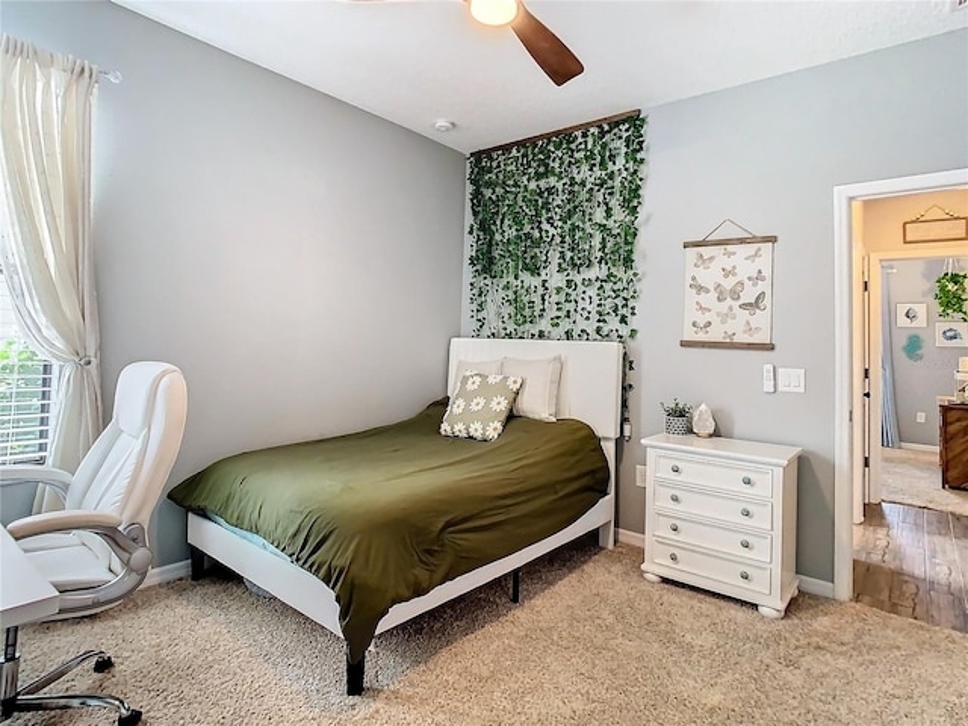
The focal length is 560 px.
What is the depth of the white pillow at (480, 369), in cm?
386.2
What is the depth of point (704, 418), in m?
3.154
